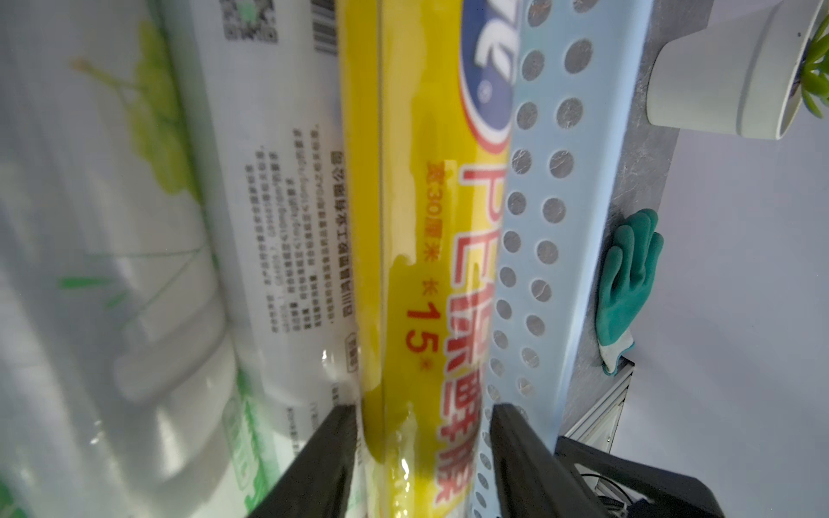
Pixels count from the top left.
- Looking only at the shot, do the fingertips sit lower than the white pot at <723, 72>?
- yep
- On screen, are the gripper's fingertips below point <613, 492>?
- nope
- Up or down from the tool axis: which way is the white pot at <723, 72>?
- up
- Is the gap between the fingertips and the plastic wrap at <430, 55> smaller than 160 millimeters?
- yep
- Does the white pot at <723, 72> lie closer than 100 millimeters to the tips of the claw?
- nope
